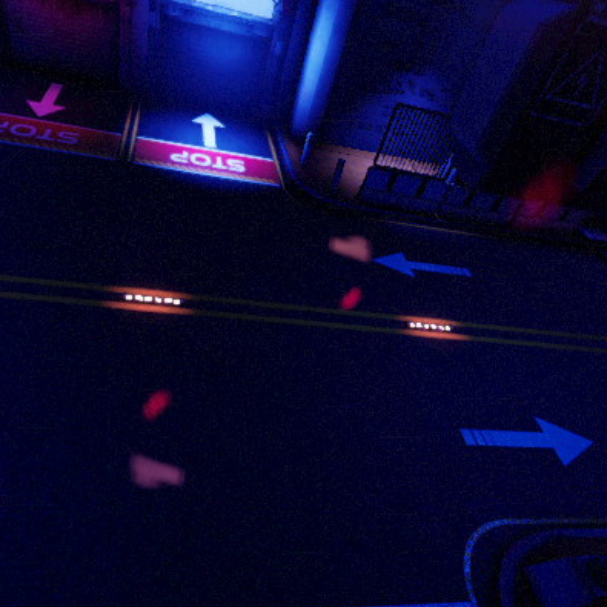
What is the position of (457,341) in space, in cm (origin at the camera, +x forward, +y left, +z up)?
(1145, -345, -92)

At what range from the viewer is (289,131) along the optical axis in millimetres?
18351

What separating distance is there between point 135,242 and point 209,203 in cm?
286

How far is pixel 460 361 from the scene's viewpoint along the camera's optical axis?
10896mm

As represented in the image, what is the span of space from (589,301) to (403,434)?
29.3ft

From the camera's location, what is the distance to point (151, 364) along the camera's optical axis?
27.6ft

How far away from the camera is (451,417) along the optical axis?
9477 millimetres

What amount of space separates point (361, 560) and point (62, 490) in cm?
426

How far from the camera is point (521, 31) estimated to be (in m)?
1.86

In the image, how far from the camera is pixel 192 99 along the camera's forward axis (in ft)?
62.3

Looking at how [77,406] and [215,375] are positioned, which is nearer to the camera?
[77,406]

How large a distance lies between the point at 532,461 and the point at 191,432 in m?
6.24

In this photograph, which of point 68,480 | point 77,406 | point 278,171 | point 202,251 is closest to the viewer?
point 68,480

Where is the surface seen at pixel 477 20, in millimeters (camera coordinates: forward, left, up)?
(16858, -5405, 8856)

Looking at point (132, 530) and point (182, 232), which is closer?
point (132, 530)

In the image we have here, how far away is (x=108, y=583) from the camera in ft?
18.3

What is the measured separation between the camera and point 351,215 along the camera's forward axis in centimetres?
1496

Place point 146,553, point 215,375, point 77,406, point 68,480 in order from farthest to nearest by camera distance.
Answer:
point 215,375 > point 77,406 > point 68,480 > point 146,553

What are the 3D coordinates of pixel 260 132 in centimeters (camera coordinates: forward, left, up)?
(1817, 162, 605)

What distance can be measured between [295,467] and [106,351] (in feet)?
12.7

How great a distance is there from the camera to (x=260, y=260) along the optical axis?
38.9 feet

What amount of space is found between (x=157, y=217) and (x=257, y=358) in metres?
5.07

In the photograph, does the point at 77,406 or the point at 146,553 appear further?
the point at 77,406
